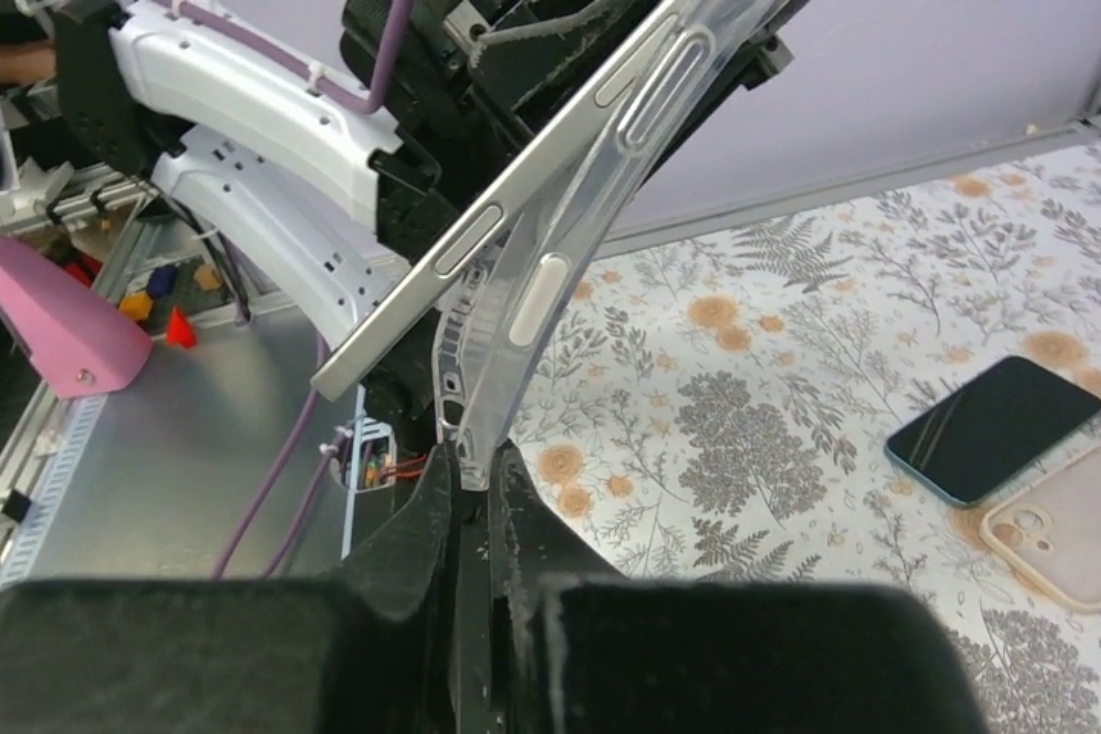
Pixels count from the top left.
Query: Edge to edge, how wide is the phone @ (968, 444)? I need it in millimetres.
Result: 74 millimetres
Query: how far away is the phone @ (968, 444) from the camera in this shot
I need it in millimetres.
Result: 479 millimetres
